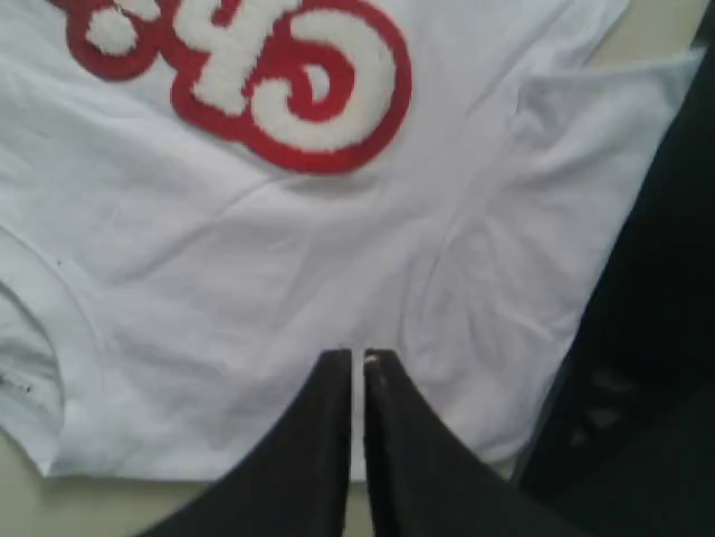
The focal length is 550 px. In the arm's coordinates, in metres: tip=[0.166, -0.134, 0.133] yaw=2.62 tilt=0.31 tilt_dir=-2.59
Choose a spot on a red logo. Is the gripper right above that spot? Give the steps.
Red logo: pixel (241, 55)
Where the gripper would land: (312, 285)
Gap right in the image ≈ -0.030 m
Gap up in the image ≈ 0.105 m
Image right, in the arm's axes = (cos(yaw), sin(yaw)) = (cos(2.62), sin(2.62)) = (-0.867, 0.498)
Image up, in the arm's axes = (-sin(yaw), cos(yaw)) = (-0.498, -0.867)
Move = gap right × image right + gap up × image up = -0.030 × (-0.867, 0.498) + 0.105 × (-0.498, -0.867) = (-0.026, -0.106) m
New position = tip + move = (0.166, -0.134) + (-0.026, -0.106) = (0.140, -0.240) m
Length of the move = √((-0.026)² + (-0.106)²) = 0.109 m
Lined up (within 0.02 m)? 0.109 ≥ 0.02, so no
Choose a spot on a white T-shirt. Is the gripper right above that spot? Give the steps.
White T-shirt: pixel (430, 213)
Where the gripper would land: (312, 285)
Gap right in the image ≈ 0.058 m
Gap up in the image ≈ 0.034 m
Image right, in the arm's axes = (cos(yaw), sin(yaw)) = (cos(2.62), sin(2.62)) = (-0.867, 0.498)
Image up, in the arm's axes = (-sin(yaw), cos(yaw)) = (-0.498, -0.867)
Move = gap right × image right + gap up × image up = 0.058 × (-0.867, 0.498) + 0.034 × (-0.498, -0.867) = (-0.067, -0.001) m
New position = tip + move = (0.166, -0.134) + (-0.067, -0.001) = (0.099, -0.135) m
Length of the move = √((-0.067)² + (-0.001)²) = 0.067 m
Lined up (within 0.02 m)? 0.067 ≥ 0.02, so no
